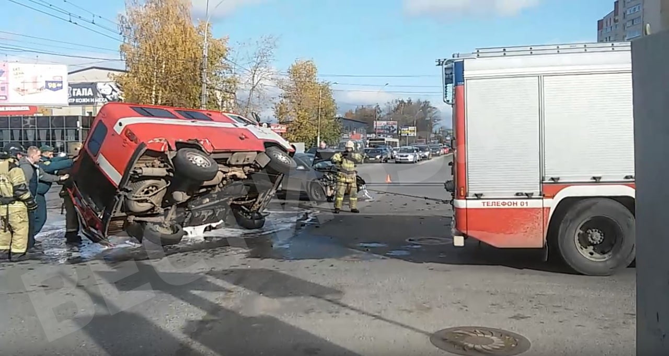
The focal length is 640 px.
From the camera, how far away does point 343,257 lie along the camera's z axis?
31.1 feet

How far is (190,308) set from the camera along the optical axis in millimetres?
6602

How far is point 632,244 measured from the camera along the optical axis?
7547mm

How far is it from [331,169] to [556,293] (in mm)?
11524

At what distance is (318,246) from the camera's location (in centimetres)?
1057

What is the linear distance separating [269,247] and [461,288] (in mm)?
4049

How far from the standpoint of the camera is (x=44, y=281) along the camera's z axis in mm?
8156

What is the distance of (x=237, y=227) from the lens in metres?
12.6

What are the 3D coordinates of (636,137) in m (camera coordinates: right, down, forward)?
(1.28, -0.17, 2.72)

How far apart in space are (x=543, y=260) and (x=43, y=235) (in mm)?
8874

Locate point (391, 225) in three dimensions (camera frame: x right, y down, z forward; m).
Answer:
(1.13, 0.96, 12.80)

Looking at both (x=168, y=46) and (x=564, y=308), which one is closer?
(x=564, y=308)

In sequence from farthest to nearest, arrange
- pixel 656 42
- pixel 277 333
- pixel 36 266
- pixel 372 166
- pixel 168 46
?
pixel 372 166 > pixel 168 46 > pixel 36 266 > pixel 277 333 > pixel 656 42

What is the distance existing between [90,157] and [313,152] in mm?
30211

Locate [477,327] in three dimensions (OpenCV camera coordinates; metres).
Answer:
(1.30, 1.36, 5.82)

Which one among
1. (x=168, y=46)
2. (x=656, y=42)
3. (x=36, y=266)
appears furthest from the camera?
(x=168, y=46)

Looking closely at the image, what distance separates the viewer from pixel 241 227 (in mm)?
12383

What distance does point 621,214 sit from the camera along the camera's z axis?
7.60 meters

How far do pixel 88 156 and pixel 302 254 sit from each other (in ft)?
11.4

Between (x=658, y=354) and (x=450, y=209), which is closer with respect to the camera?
(x=658, y=354)

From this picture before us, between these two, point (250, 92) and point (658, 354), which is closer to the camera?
point (658, 354)

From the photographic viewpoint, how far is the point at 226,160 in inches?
399

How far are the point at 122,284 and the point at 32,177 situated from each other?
3692mm
